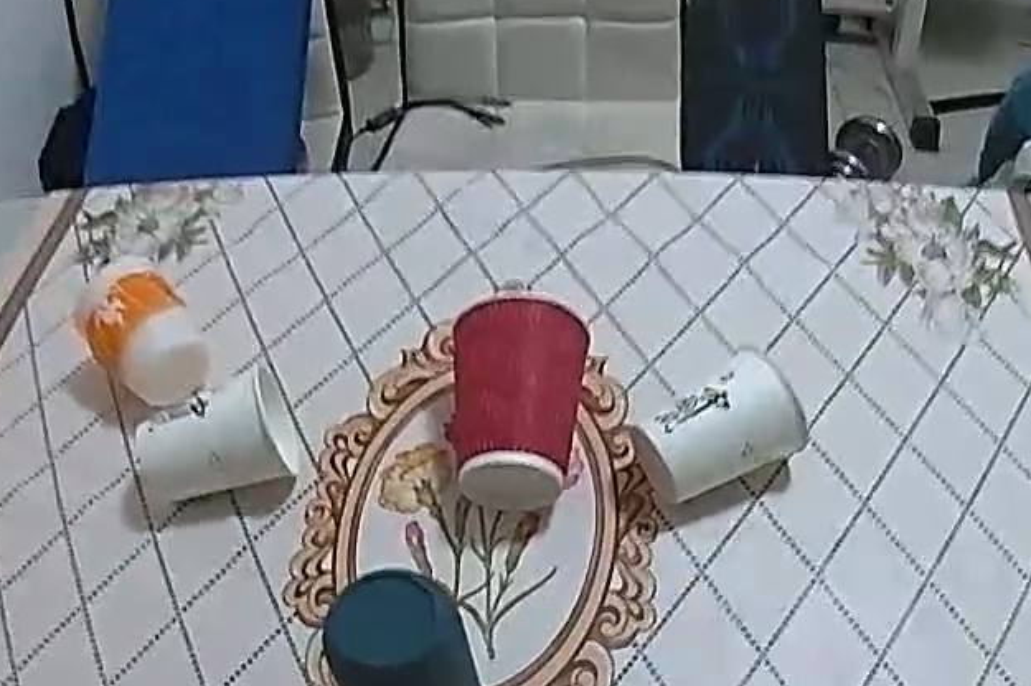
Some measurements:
Q: If we moved the white paper cup near x=736, y=426 instead of the camera, which way sideways would it need to go to be horizontally centred in the photo?
A: Left.
Q: Is the 20 centimetres opening of the gripper too small for the red cup near x=517, y=345? Answer yes or no.
A: No.
Q: Seen from the wrist camera, is moving the white paper cup near x=736, y=426 toward the red cup near x=517, y=345 a move to the right or to the left?
A: Left.
